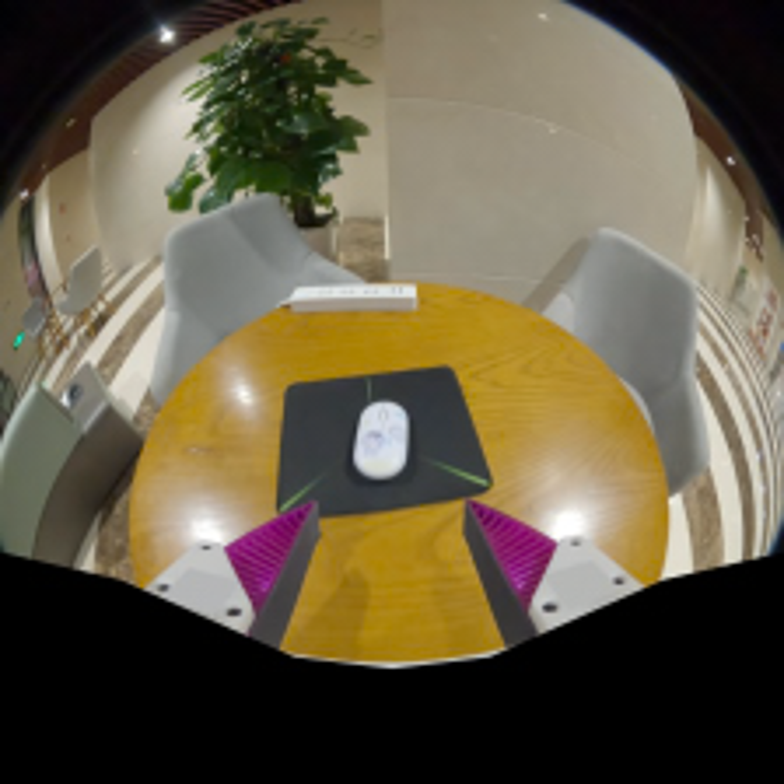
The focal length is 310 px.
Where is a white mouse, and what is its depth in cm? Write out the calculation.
Position in the image: (383, 435)
Opposite edges: (355, 441), (407, 441)
Span in the image = 407 - 355 = 52 px
True span: about 5.9 cm
Distance = focal length * true span / span in the image = 310 * 5.9 / 52 = 35.2 cm
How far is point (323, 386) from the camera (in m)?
0.43
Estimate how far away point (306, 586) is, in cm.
25.8
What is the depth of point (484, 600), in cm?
24.6
